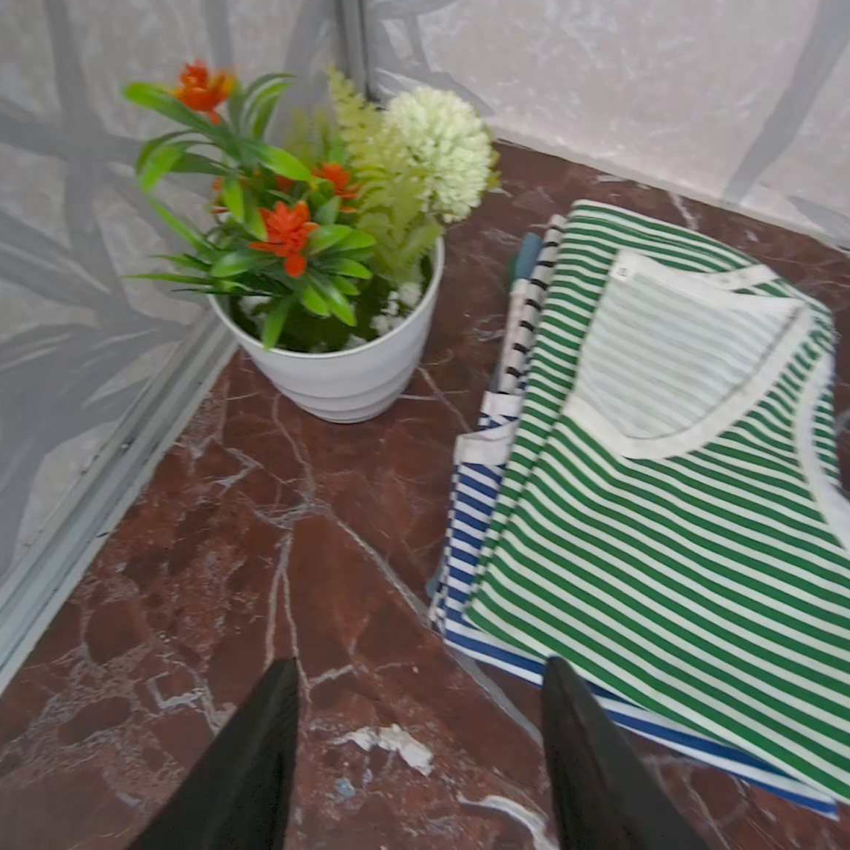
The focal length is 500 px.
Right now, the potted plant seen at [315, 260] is eighteen centimetres from the gripper tips.
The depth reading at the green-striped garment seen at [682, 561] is twenty-six centimetres.
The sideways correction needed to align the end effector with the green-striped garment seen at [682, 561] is fourteen centimetres right.
